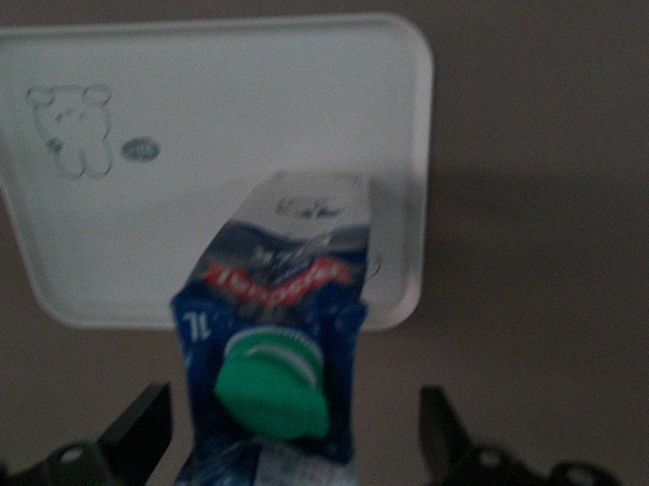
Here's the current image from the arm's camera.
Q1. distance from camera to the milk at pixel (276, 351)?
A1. 12.4 cm

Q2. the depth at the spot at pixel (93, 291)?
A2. 34.9 cm

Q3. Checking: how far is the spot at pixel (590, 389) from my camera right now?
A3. 35.2 cm

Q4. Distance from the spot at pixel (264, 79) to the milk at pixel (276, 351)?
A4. 21.2 cm

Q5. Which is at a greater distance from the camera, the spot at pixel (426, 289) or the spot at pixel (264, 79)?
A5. the spot at pixel (426, 289)

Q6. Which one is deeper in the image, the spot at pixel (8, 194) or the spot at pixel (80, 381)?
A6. the spot at pixel (80, 381)

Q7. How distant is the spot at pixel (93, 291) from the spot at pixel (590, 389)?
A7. 42.5 cm

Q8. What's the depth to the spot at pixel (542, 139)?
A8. 28.3 cm

